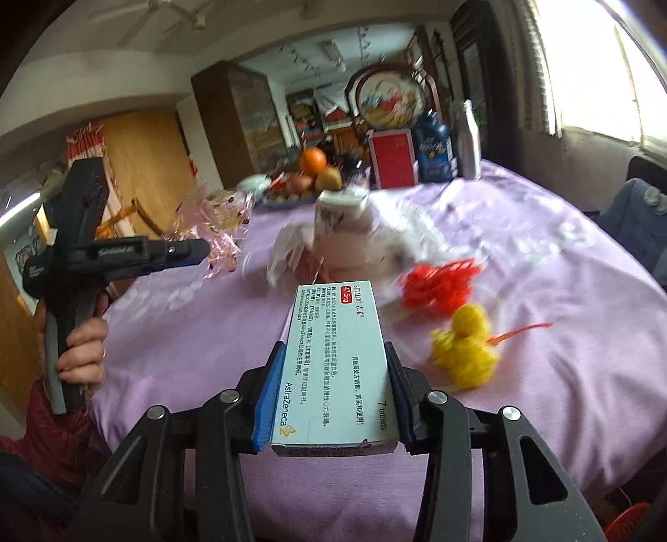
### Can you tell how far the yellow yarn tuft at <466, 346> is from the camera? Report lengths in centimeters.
15.0 centimeters

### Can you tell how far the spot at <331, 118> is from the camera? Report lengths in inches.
173.3 inches

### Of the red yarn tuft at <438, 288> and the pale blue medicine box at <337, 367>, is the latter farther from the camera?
no

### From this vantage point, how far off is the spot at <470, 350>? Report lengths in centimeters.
14.7 centimeters

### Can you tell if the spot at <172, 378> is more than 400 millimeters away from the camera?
no

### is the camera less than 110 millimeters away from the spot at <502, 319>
no

